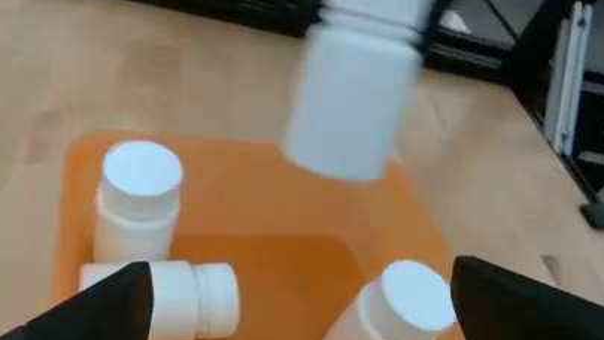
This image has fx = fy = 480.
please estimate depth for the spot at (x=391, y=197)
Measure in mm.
296 mm

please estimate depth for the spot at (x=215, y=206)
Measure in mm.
282 mm

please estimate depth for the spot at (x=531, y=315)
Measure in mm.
83 mm

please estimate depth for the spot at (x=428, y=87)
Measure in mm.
518 mm

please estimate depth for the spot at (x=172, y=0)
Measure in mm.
457 mm

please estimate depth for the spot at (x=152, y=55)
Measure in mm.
401 mm

